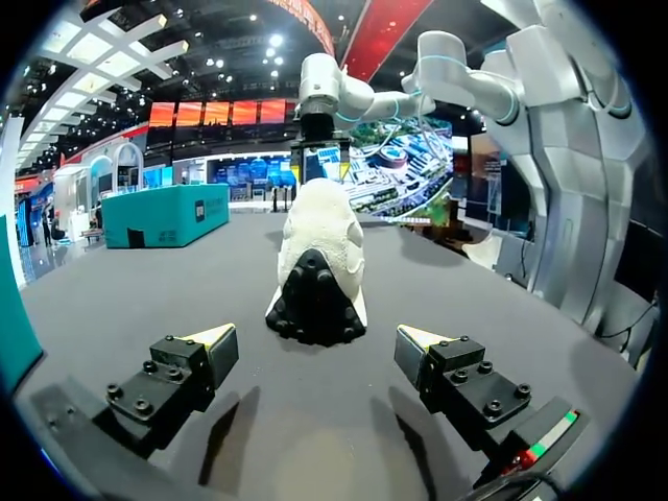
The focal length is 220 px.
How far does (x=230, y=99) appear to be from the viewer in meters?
4.231

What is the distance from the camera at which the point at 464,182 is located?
14.445 feet

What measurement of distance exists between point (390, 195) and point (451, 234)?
212.6 cm

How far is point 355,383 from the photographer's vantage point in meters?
0.127

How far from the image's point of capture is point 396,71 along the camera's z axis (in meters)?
3.609

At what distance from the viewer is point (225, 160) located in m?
4.689

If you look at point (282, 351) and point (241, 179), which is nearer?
point (282, 351)

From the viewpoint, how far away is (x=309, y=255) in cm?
15.0

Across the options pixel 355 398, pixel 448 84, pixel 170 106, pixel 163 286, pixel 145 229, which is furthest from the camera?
pixel 170 106

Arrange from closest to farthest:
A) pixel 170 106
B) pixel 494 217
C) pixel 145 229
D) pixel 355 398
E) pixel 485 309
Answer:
pixel 355 398
pixel 485 309
pixel 145 229
pixel 494 217
pixel 170 106

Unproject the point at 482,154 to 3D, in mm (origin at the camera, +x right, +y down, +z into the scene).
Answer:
(3527, -2153, 3753)

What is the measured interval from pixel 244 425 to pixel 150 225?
50.2 cm

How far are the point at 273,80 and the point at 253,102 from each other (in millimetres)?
783

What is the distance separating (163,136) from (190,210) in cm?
611.7

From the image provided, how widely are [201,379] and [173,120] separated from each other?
6.554 meters

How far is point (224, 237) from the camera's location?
0.528 m

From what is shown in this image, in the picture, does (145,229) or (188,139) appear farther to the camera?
(188,139)

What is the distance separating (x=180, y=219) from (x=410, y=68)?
536.8 centimetres

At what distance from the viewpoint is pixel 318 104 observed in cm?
38.1

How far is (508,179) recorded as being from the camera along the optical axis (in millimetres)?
943

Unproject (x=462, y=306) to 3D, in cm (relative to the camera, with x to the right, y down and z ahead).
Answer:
(15.8, 6.6, 21.7)

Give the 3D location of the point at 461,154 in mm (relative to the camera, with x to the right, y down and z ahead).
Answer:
(3310, -2334, 4335)
